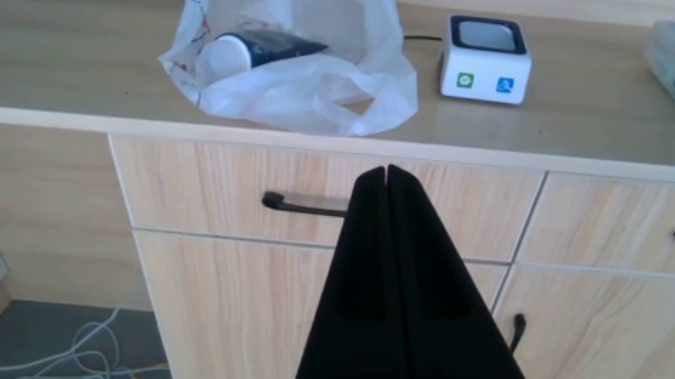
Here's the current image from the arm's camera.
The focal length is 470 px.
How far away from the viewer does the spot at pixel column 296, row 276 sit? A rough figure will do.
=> 0.59 metres
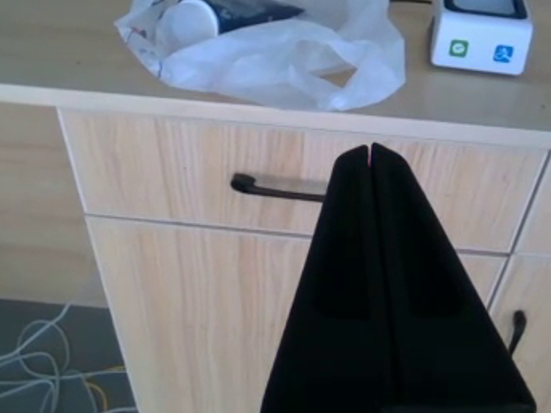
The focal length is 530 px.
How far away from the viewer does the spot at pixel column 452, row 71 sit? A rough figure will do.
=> 0.52 metres
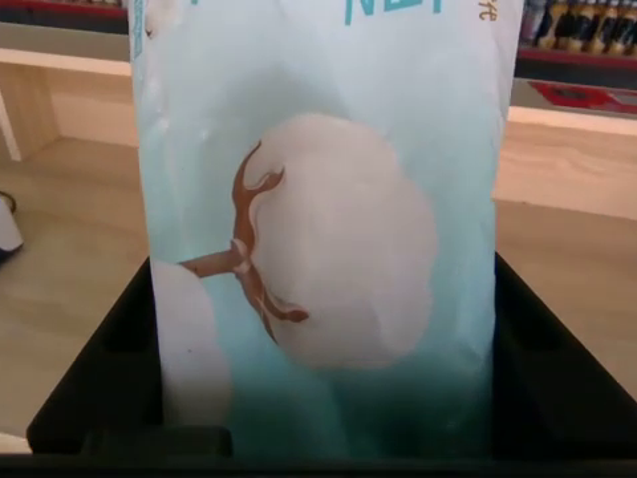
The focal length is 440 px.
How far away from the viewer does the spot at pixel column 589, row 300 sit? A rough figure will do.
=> 0.49 metres
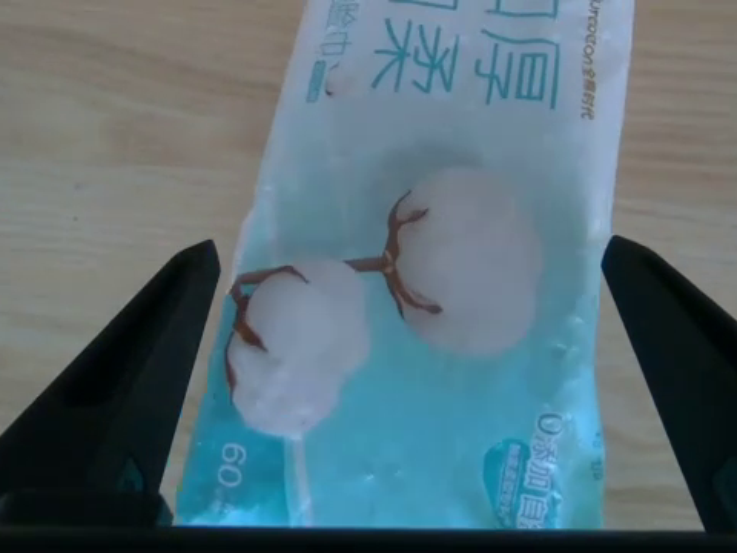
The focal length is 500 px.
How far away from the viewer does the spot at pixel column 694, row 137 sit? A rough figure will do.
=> 0.16 metres
